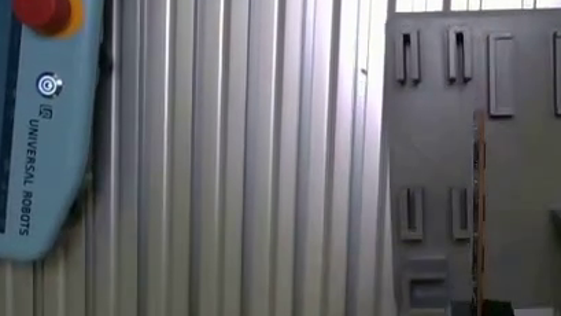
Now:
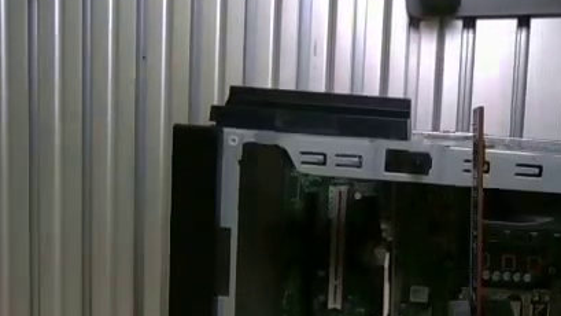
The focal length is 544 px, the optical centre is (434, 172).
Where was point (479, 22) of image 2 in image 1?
hidden
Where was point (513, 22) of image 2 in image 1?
hidden
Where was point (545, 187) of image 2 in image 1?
out of view
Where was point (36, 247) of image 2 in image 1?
out of view
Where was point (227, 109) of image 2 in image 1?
out of view
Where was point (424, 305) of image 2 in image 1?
out of view
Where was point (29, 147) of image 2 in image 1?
out of view
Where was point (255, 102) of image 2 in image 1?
out of view
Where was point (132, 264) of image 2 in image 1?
out of view
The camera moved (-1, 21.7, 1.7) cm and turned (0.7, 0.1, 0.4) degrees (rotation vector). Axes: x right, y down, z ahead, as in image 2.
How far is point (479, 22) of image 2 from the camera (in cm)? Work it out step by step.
In image 1: hidden, so can't triangulate
Depth by eye: about 38.9 cm
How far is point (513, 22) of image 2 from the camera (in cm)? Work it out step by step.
In image 1: hidden, so can't triangulate
Depth by eye: about 38.9 cm
